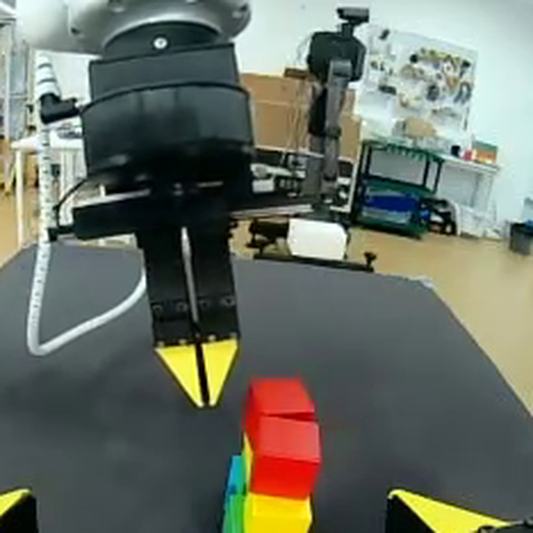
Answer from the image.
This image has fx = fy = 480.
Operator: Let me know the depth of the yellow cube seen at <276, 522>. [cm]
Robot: 22.5
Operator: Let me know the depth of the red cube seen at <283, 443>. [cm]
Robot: 22.7
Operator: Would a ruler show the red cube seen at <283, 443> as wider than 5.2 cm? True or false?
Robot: false
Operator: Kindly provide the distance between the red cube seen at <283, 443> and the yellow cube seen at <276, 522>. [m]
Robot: 0.042
